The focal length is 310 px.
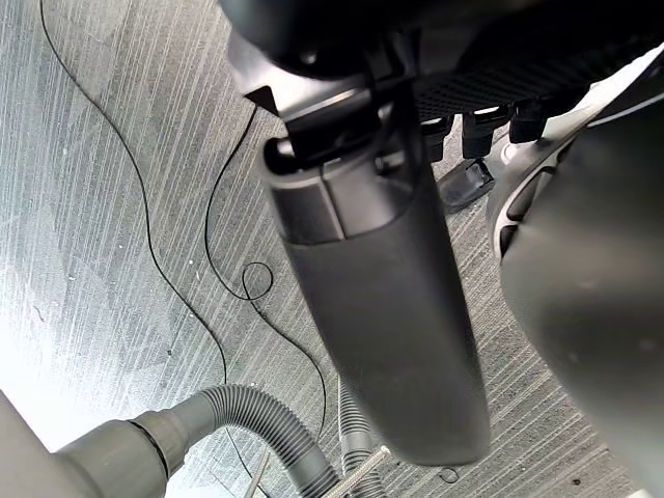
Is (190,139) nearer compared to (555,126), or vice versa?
(555,126)

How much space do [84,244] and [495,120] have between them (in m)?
1.156

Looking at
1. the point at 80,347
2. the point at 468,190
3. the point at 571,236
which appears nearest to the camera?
the point at 571,236

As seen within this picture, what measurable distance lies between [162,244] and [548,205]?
0.926 meters

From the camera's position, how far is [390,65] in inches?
1.76

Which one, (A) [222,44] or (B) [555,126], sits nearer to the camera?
(B) [555,126]

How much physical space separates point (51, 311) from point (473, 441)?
4.712 ft

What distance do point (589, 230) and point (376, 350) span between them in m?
0.053

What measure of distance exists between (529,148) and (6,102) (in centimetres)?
131.9

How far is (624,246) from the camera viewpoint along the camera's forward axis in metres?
0.060

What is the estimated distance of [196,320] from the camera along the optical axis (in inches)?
34.67

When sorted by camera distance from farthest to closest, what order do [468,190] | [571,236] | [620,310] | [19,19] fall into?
[19,19]
[468,190]
[571,236]
[620,310]

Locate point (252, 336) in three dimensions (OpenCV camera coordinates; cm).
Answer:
(-23.1, 22.2, 83.4)

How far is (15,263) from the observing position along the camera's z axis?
1054 mm

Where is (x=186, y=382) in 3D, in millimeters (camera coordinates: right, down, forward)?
(-473, 398, 967)

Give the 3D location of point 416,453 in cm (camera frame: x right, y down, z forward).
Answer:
(1.7, 4.5, 7.1)

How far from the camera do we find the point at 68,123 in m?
0.818

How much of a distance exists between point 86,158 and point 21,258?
1.712ft

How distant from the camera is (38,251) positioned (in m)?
1.002

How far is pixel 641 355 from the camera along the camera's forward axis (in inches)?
1.79

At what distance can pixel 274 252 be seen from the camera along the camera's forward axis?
0.743 metres

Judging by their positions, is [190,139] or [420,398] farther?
[190,139]

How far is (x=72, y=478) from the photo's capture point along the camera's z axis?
201mm
